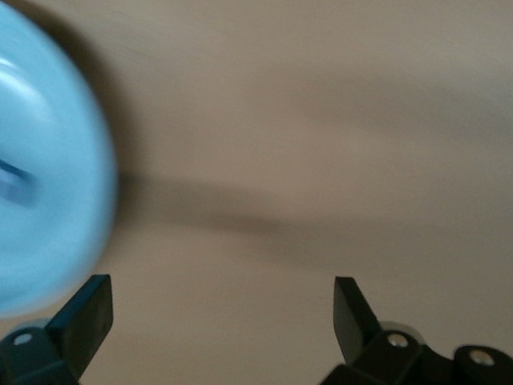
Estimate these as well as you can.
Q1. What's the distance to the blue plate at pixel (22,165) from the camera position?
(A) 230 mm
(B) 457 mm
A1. (A)

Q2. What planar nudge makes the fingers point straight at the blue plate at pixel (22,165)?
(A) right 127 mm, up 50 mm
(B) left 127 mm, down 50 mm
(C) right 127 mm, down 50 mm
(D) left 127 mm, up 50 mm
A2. (D)

